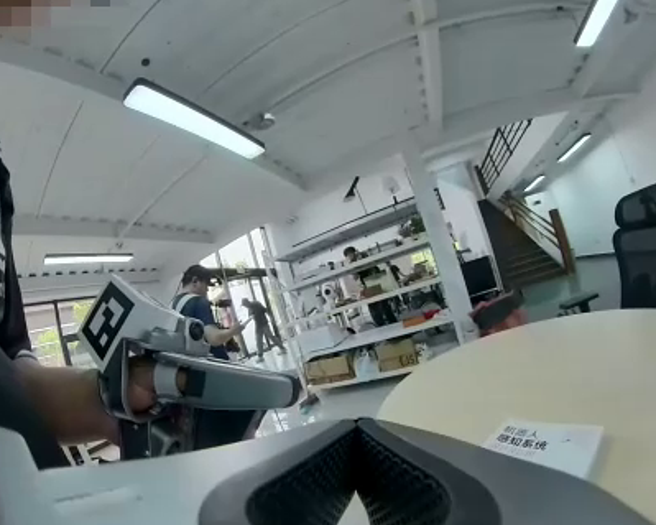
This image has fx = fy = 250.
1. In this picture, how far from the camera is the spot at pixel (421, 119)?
281 cm.
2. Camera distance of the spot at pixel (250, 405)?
14 cm.
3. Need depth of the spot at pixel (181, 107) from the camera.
142 cm.
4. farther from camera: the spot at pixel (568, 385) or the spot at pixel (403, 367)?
The spot at pixel (403, 367).
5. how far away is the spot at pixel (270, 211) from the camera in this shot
386 cm.
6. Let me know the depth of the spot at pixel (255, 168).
270 cm.
